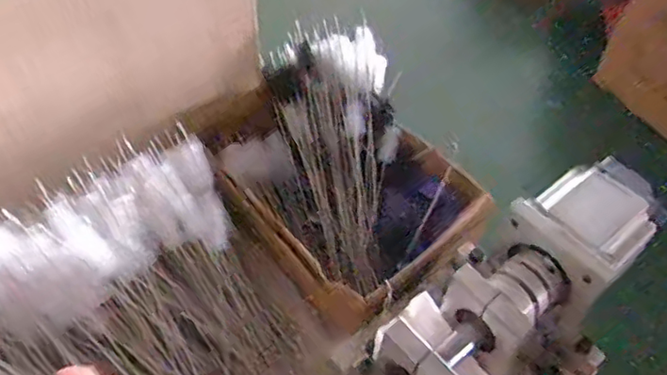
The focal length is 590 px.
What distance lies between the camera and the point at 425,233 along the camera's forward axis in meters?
0.58

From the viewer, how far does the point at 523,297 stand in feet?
1.39

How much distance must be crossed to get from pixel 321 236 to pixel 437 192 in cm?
12.5

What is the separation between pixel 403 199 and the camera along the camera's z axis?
1.961ft

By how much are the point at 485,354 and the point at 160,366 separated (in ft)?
0.84

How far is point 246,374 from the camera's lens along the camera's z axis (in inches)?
20.24

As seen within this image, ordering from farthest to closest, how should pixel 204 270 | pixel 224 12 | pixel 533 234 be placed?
pixel 224 12 > pixel 204 270 > pixel 533 234

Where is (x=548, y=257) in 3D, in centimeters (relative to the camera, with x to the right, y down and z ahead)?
(16.1, 5.2, 44.2)

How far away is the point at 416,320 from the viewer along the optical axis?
0.45 metres

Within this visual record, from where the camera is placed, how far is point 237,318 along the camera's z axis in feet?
1.71

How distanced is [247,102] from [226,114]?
1.03 inches

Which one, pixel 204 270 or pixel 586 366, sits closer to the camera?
pixel 586 366

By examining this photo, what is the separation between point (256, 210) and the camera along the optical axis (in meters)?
0.56

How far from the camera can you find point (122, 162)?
0.53 m

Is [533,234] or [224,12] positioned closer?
[533,234]

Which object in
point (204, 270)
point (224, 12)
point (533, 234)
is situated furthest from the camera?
point (224, 12)

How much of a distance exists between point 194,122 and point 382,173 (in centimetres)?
20.9

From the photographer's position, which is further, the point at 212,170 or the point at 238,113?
the point at 238,113

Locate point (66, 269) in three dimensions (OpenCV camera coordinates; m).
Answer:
(-0.200, 0.061, 0.447)

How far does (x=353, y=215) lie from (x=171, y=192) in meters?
0.18

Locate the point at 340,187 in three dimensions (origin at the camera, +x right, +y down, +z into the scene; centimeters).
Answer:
(0.7, -0.1, 61.0)

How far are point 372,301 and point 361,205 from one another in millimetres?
137

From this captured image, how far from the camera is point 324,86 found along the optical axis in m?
0.63
